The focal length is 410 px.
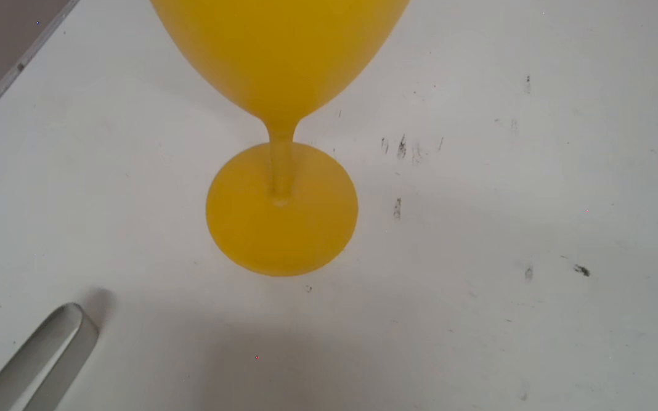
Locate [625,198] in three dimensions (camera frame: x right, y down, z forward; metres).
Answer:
(0.141, -0.001, 0.230)

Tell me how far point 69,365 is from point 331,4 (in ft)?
0.508

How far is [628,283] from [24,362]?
10.01 inches

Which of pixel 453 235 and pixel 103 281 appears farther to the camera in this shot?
pixel 453 235

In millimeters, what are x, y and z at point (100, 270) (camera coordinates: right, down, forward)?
(-106, 28, 177)

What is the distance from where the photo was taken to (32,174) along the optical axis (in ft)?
0.661

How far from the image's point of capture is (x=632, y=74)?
0.281 m

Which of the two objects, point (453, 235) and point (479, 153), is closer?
point (453, 235)

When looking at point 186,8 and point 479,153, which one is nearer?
point 186,8

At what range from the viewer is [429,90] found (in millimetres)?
261

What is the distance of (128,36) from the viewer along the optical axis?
10.49 inches

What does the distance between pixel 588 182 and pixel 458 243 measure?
0.078 m

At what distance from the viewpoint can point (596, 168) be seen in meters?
0.239

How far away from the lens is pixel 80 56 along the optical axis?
0.831ft

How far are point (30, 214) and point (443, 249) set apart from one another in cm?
20.2

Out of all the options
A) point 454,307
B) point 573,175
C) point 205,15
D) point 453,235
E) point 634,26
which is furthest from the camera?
point 634,26

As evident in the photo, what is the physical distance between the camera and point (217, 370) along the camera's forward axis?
0.525 ft

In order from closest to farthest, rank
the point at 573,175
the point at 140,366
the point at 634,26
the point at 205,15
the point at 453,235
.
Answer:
1. the point at 205,15
2. the point at 140,366
3. the point at 453,235
4. the point at 573,175
5. the point at 634,26

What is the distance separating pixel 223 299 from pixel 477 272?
0.115 metres

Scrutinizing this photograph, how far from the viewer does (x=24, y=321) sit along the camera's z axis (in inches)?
6.27

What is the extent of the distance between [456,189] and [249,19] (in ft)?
0.503

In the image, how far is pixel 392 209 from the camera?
0.213m

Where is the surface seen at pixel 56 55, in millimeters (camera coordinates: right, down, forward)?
(-173, -89, 253)
